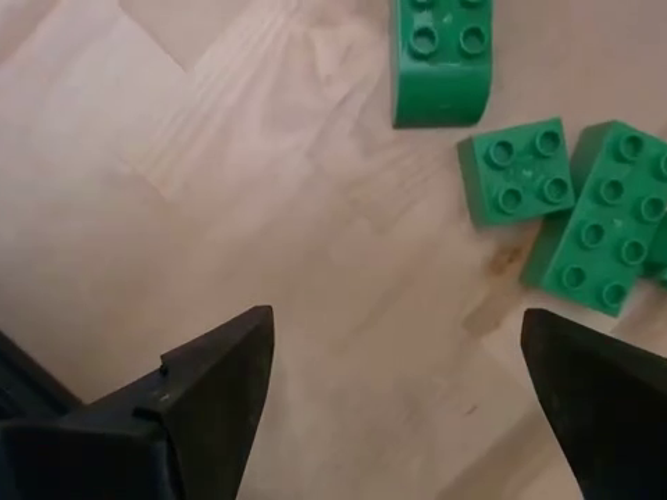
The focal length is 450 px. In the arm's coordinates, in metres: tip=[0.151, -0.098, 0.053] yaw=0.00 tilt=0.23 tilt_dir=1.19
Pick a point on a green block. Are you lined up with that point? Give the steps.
Green block: at (628, 167)
Where the gripper would land: (364, 282)
Gap right in the picture ≈ 0.091 m
Gap up in the picture ≈ 0.043 m
Picture right, in the arm's axes = (cos(yaw), sin(yaw)) = (cos(0.00), sin(0.00)) = (1.000, 0.000)
Picture up, in the arm's axes = (-sin(yaw), cos(yaw)) = (0.000, 1.000)
Move = gap right * picture right + gap up * picture up = 0.091 * (1.000, 0.000) + 0.043 * (0.000, 1.000) = (0.091, 0.043) m
Goal = tip + move = (0.151, -0.098) + (0.091, 0.043) = (0.242, -0.055) m
Length of the move = sqrt(0.091^2 + 0.043^2) = 0.101 m
Lined up (within 0.02 m)? 0.101 >= 0.02, so no
